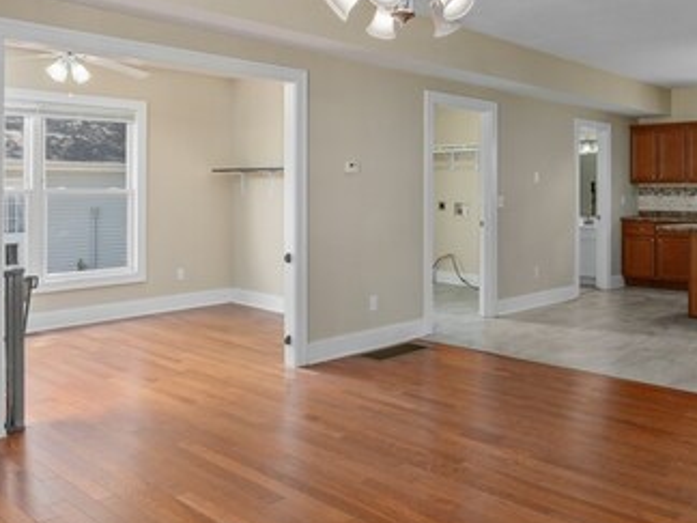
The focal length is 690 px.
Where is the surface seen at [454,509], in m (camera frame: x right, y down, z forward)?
(0.45, 1.00, 2.93)

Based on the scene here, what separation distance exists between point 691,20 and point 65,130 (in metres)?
5.78

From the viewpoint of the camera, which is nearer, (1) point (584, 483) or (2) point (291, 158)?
(1) point (584, 483)

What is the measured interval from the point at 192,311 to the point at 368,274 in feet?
8.70

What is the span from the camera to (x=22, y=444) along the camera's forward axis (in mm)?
3845

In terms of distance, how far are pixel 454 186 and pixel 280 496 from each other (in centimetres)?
670

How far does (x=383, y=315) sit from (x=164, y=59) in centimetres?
275

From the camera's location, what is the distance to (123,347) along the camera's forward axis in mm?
5964

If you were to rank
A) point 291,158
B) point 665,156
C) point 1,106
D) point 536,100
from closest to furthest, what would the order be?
point 1,106, point 291,158, point 536,100, point 665,156

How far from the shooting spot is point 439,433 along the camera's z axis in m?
3.80

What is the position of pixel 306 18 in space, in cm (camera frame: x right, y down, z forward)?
(-27, -162, 447)

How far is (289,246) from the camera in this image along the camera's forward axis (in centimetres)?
519

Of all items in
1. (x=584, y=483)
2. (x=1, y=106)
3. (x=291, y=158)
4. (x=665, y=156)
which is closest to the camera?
(x=584, y=483)

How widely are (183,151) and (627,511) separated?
5.97 metres

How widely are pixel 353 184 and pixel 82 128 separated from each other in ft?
10.2

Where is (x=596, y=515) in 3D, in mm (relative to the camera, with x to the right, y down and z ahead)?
(1009, 1013, 2826)

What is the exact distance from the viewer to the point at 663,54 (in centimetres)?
652

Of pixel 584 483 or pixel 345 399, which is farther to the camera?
pixel 345 399

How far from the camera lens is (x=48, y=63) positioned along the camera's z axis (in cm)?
649

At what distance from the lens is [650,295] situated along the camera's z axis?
8.07 m

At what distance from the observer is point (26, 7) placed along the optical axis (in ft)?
12.4

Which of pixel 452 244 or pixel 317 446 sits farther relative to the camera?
pixel 452 244

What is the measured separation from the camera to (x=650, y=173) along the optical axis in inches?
350
